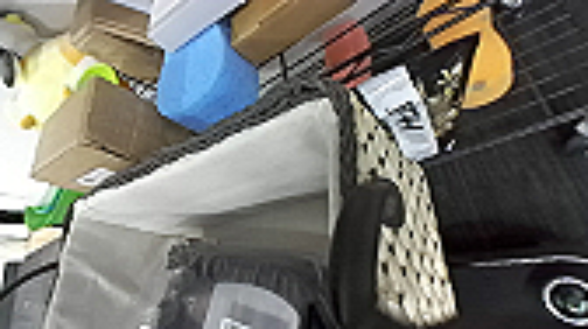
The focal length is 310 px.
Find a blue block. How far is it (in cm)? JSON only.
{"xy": [208, 82], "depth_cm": 32.9}
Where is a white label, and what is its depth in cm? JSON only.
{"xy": [390, 89], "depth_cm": 40.3}
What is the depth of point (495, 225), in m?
0.609
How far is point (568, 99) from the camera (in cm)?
57.0
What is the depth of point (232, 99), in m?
0.344
